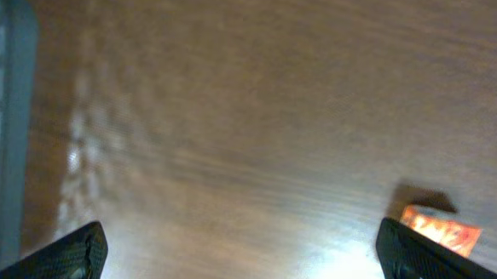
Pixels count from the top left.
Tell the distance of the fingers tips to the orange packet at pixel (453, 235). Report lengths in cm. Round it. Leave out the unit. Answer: 23
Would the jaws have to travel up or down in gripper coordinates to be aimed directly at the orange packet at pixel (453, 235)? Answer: down
